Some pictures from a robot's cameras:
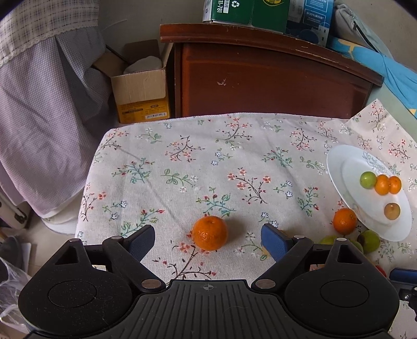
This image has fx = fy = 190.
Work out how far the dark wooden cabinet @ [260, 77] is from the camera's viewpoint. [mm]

Depth: 288 mm.

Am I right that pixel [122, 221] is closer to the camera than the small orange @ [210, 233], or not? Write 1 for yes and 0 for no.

0

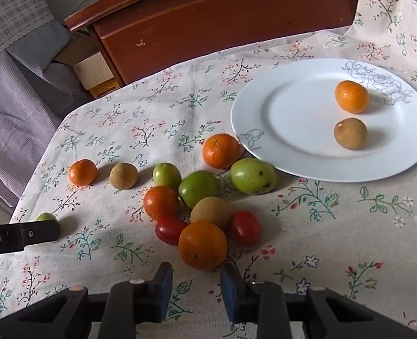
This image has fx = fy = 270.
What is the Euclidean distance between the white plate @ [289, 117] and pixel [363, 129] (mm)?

Roughly 84 mm.

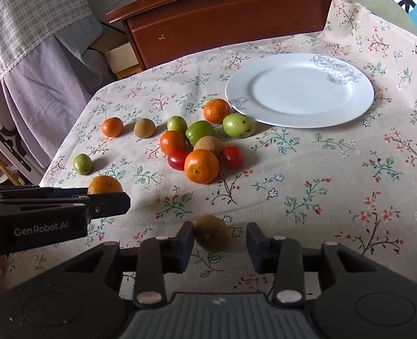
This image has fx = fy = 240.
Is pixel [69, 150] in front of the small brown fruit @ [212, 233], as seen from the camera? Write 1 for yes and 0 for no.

0

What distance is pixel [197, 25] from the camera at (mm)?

Maybe 417 mm.

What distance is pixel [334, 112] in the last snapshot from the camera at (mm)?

The depth is 244 mm.

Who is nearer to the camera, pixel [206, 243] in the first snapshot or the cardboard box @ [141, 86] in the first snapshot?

The closer one is pixel [206, 243] in the first snapshot.

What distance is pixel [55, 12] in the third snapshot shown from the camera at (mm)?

445 mm.

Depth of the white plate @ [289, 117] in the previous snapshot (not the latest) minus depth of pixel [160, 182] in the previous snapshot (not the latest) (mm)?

Roughly 37 mm farther from the camera.

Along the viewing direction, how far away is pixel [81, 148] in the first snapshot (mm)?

Maybe 362 mm.

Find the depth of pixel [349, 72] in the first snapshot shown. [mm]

268 mm or so.

